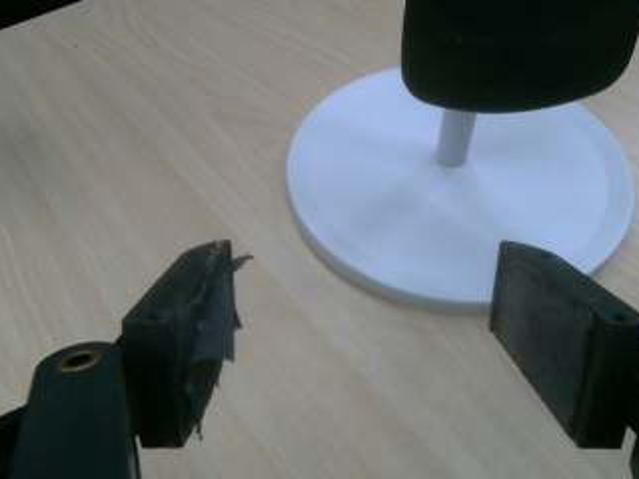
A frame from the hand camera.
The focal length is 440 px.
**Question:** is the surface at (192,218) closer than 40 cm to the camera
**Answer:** yes

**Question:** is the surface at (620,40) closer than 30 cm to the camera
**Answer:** yes

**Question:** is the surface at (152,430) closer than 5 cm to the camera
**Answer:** no

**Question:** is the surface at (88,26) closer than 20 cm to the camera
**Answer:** no

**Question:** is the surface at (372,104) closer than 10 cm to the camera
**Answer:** no

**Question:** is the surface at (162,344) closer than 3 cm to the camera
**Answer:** no

